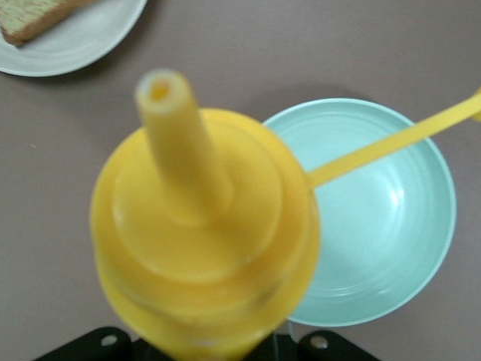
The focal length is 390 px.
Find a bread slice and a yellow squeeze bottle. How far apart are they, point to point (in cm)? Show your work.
Bread slice: pixel (24, 11), depth ≈ 29.5 cm
Yellow squeeze bottle: pixel (203, 213), depth ≈ 7.0 cm
Difference in the image plane ≈ 20.9 cm
Depth difference = 29.5 - 7.0 = 22.5 cm
Total distance = sqrt(difference in the image plane^2 + depth difference^2) = sqrt(20.9^2 + 22.5^2) = 30.7 cm
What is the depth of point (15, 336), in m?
0.378
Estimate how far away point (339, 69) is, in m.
0.321
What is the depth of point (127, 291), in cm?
7.3
